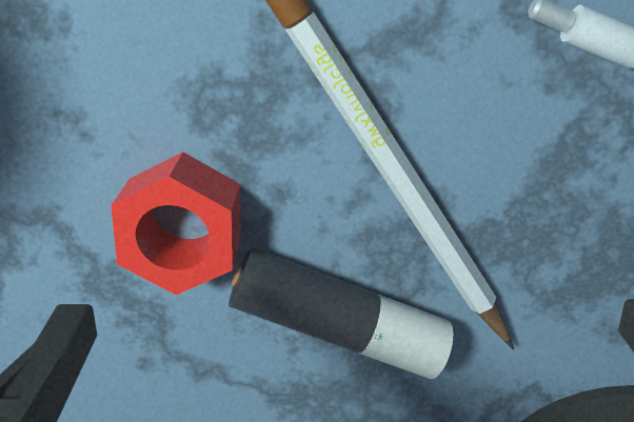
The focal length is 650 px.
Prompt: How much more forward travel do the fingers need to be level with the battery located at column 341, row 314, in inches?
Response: 1.9 in

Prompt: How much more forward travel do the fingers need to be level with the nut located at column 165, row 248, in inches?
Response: 2.3 in

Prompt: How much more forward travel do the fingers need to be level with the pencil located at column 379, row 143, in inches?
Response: 2.2 in

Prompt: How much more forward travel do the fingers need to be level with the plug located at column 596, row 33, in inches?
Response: 2.0 in

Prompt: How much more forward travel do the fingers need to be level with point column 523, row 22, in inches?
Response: 2.4 in

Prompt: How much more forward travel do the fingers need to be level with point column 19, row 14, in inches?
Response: 2.7 in

